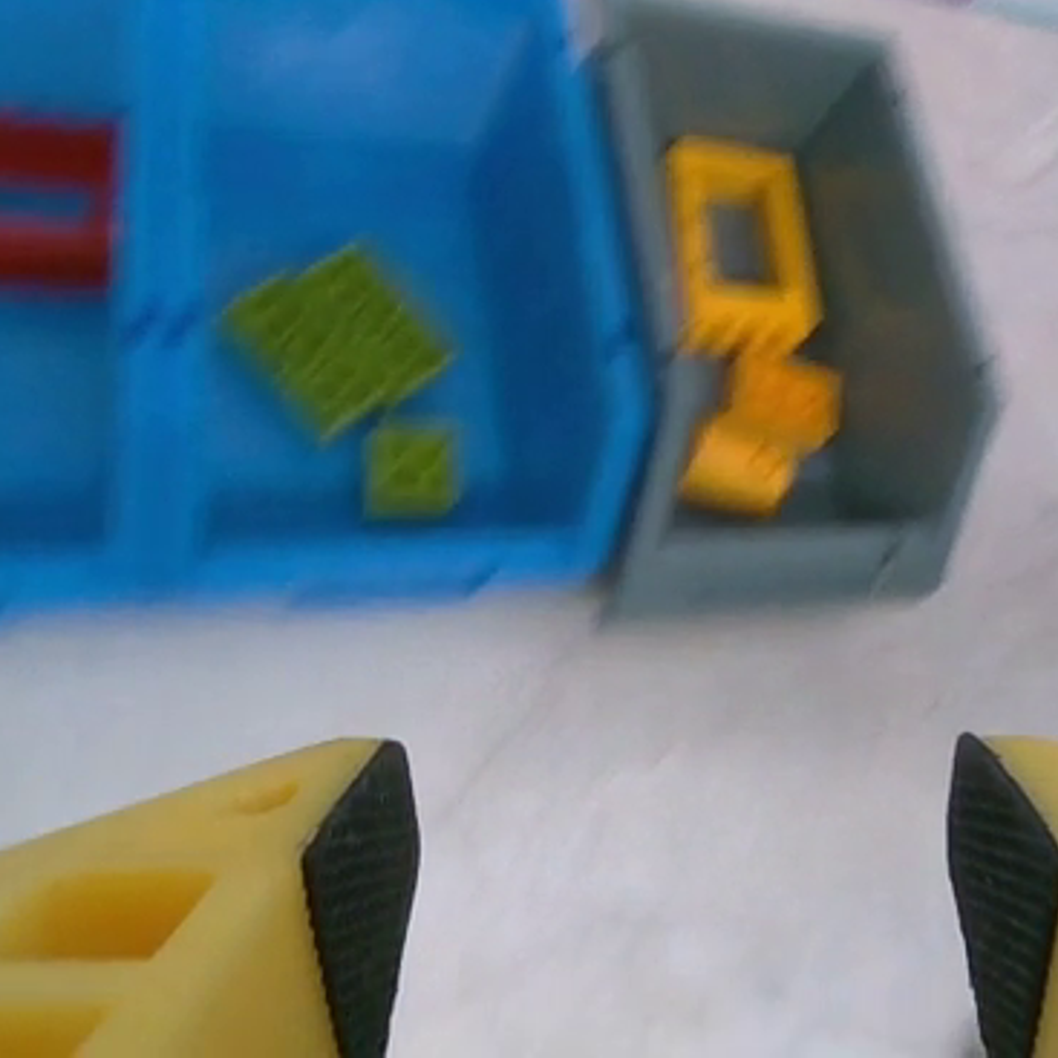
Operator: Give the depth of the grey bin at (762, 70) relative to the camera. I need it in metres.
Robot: 0.526 m.
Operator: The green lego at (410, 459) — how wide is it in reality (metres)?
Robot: 0.035 m.
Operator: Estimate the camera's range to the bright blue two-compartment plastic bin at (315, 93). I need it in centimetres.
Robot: 49.1 cm.
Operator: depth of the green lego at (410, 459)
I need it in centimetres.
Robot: 43.9 cm.
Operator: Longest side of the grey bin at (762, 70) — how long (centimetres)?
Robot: 25.3 cm.
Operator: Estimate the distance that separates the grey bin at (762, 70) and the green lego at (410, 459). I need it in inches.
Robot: 9.5 in.
